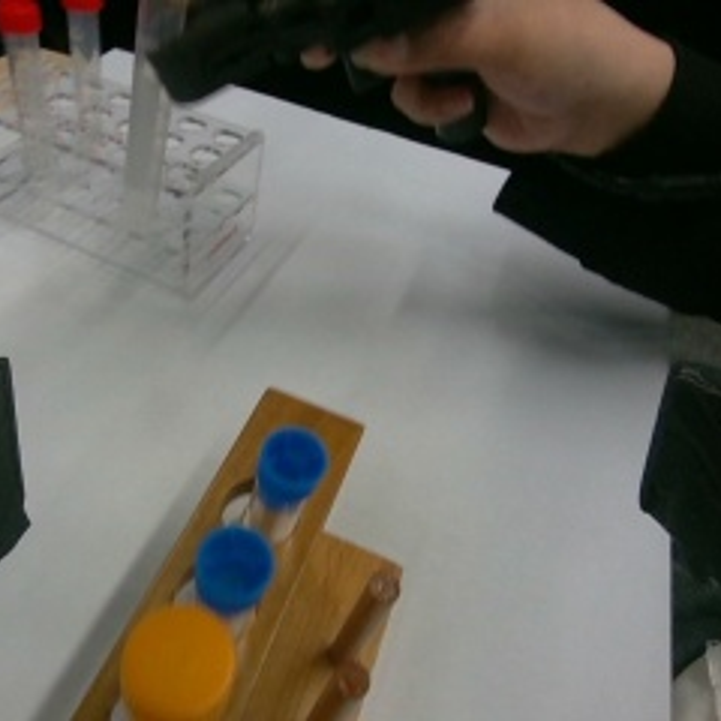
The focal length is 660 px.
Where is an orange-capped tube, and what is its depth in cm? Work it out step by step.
Location: (178, 644)
Endpoints: (121, 662), (235, 662)
Span in pixels = 235 - 121 = 114 px
Physical span ≈ 2.0 cm
Depth = focal length · physical span / span in pixels = 660 · 2.0 / 114 = 11.6 cm
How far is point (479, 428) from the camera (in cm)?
33.3
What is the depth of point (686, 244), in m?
0.315
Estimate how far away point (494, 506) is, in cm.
30.0
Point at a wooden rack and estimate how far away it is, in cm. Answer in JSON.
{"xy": [310, 638], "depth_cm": 23.3}
